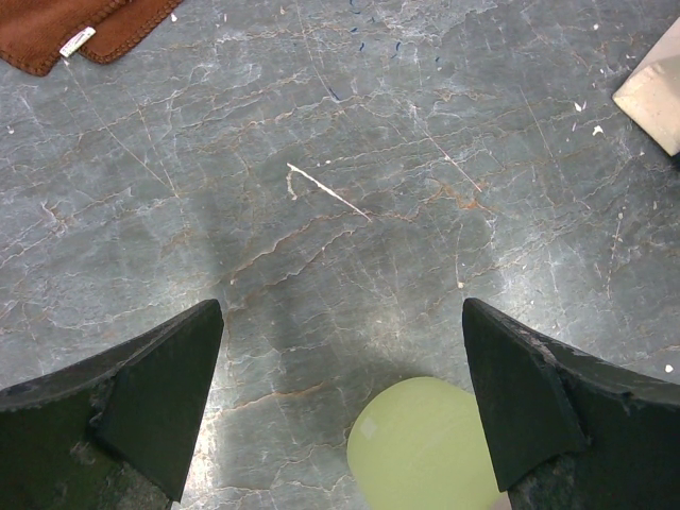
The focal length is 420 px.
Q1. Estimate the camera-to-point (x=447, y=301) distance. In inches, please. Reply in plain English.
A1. It's roughly 11.7 in from the lens.

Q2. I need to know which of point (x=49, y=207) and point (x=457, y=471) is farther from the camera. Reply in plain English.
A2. My answer is point (x=49, y=207).

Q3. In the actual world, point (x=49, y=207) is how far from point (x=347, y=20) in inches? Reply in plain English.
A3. About 9.2 in.

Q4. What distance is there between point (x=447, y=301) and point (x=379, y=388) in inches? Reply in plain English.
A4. 3.1 in

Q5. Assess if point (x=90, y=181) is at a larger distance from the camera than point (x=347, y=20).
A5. no

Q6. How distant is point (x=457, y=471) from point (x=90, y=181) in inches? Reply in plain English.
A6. About 10.2 in, straight-line.

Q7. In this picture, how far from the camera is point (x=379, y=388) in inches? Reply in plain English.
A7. About 11.1 in.

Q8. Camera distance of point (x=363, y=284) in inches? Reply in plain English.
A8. Somewhere near 11.2 in.

